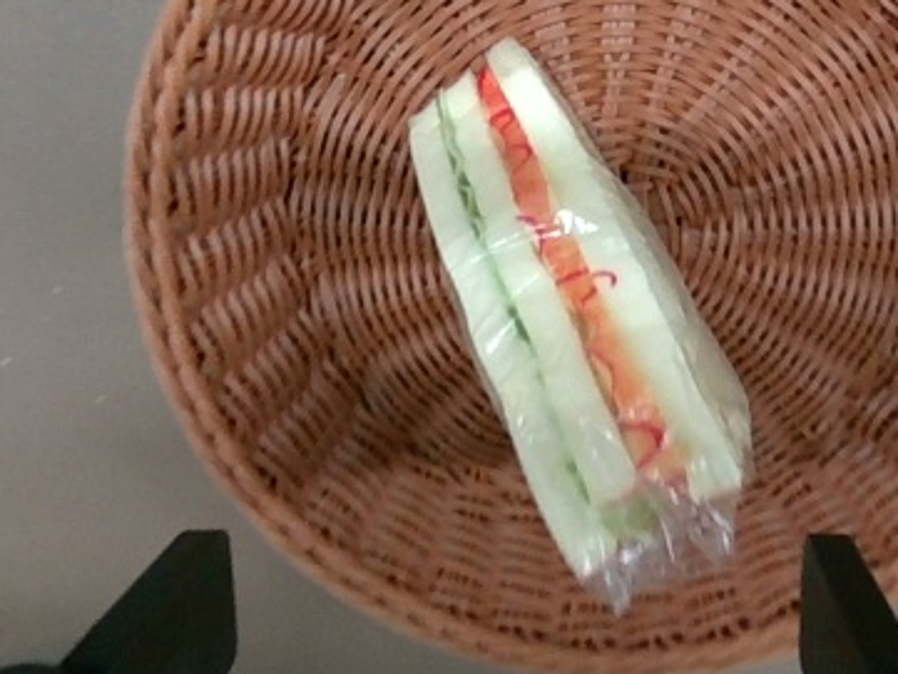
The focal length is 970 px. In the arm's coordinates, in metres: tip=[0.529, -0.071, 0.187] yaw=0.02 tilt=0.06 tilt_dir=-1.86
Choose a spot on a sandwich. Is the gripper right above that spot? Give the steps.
Sandwich: pixel (578, 317)
Spot straight below the gripper: (550, 387)
Error right in the image ≈ 0.006 m
Error up in the image ≈ 0.014 m
Image right, in the arm's axes = (cos(yaw), sin(yaw)) = (cos(0.02), sin(0.02)) = (1.000, 0.020)
Image up, in the arm's axes = (-sin(yaw), cos(yaw)) = (-0.020, 1.000)
Move = error right · image right + error up · image up = 0.006 · (1.000, 0.020) + 0.014 · (-0.020, 1.000) = (0.006, 0.014) m
Target = tip + move = (0.529, -0.071) + (0.006, 0.014) = (0.535, -0.057) m
Distance to move = √(0.006² + 0.014²) = 0.015 m
Lined up (within 0.02 m)? 0.015 < 0.02, so yes
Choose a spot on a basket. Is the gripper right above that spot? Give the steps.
Basket: pixel (889, 53)
Spot straight below the gripper: (550, 387)
Error right in the image ≈ 0.106 m
Error up in the image ≈ 0.076 m
Image right, in the arm's axes = (cos(yaw), sin(yaw)) = (cos(0.02), sin(0.02)) = (1.000, 0.020)
Image up, in the arm's axes = (-sin(yaw), cos(yaw)) = (-0.020, 1.000)
Move = error right · image right + error up · image up = 0.106 · (1.000, 0.020) + 0.076 · (-0.020, 1.000) = (0.104, 0.078) m
Target = tip + move = (0.529, -0.071) + (0.104, 0.078) = (0.633, 0.007) m
Distance to move = √(0.104² + 0.078²) = 0.130 m
Lined up (within 0.02 m)? 0.130 ≥ 0.02, so no
